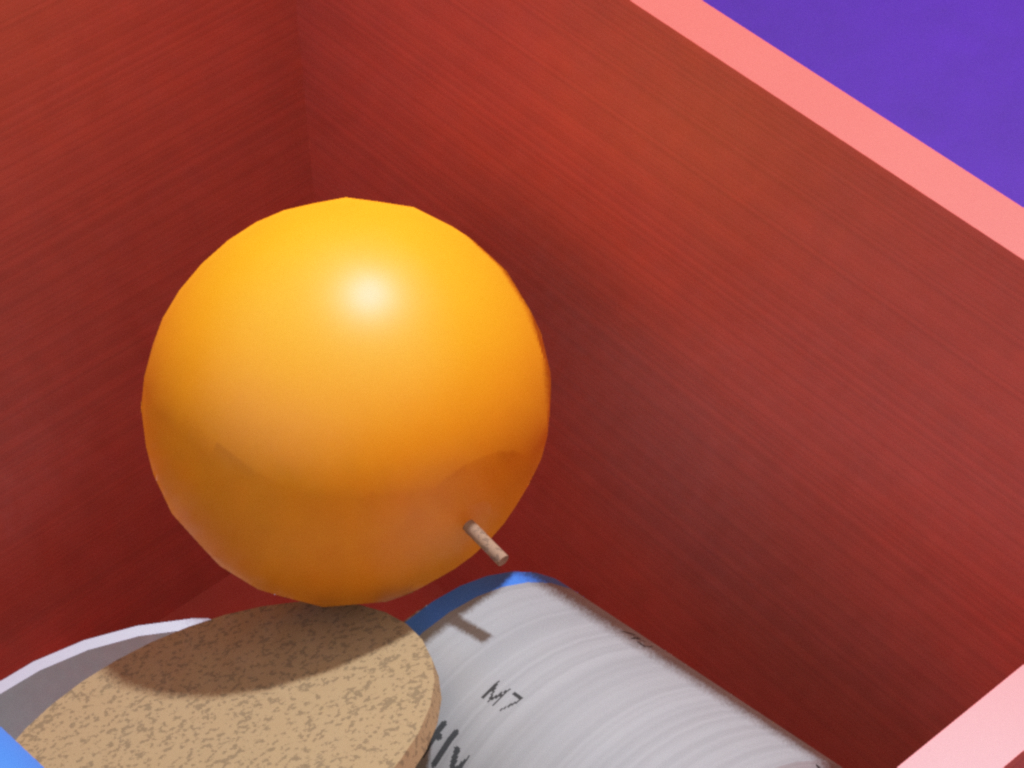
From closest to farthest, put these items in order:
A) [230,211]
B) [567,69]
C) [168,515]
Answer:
[567,69], [230,211], [168,515]

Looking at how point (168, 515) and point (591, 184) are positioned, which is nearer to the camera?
point (591, 184)

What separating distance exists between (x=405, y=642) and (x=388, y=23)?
0.419ft

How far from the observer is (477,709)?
460mm

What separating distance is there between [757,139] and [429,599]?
0.740ft

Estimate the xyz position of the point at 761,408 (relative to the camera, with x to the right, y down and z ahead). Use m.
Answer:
(0.047, 0.005, 0.476)

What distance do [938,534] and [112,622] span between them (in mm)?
238

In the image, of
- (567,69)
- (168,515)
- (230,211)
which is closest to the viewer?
(567,69)

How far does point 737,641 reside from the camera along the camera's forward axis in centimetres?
52.8

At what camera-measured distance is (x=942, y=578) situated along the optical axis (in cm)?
45.7

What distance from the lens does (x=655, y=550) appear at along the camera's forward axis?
53.6 centimetres

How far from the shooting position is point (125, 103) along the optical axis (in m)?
0.519

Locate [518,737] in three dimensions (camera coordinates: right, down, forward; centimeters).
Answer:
(0.1, 6.3, 45.3)

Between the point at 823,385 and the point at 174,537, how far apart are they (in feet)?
0.690

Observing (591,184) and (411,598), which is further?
(411,598)

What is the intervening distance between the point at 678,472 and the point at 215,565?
0.528 feet

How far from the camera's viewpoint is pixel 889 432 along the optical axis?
0.447 meters

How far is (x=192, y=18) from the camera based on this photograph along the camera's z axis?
1.701 feet

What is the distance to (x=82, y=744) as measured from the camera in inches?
18.57

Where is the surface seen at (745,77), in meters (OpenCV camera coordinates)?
(0.039, -0.052, 0.428)

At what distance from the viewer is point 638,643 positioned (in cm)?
47.8

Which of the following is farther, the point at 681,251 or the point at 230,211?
the point at 230,211

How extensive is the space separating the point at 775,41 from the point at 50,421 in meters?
0.313
